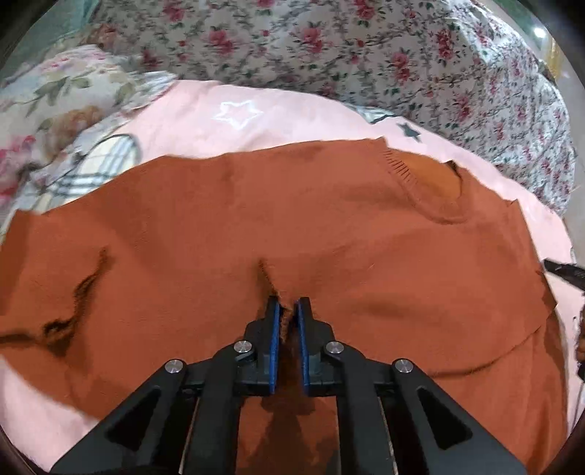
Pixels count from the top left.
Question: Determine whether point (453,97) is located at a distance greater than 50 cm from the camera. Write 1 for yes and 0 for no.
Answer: 0

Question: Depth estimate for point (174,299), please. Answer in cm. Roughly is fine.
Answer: 12

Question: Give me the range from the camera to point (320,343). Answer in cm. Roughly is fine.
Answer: 8

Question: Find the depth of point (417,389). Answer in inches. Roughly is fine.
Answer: 2

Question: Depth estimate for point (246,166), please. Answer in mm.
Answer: 170

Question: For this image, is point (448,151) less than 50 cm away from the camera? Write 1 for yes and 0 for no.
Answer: 1

